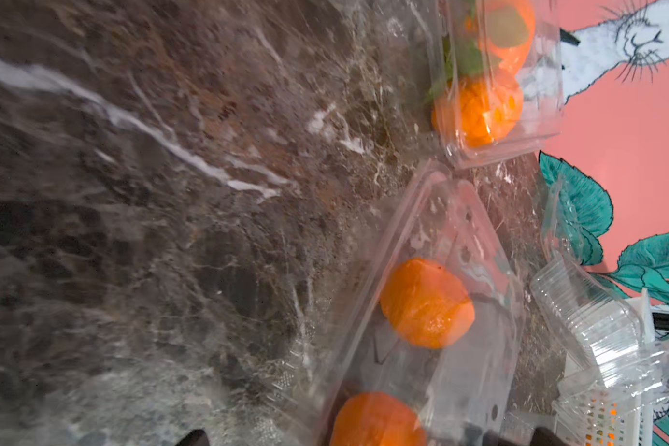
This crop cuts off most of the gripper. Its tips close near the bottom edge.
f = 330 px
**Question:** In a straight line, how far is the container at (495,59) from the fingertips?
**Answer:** 9in in a straight line.

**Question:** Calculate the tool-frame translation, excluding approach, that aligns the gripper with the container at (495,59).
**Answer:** Shift 3in right and 4in up.

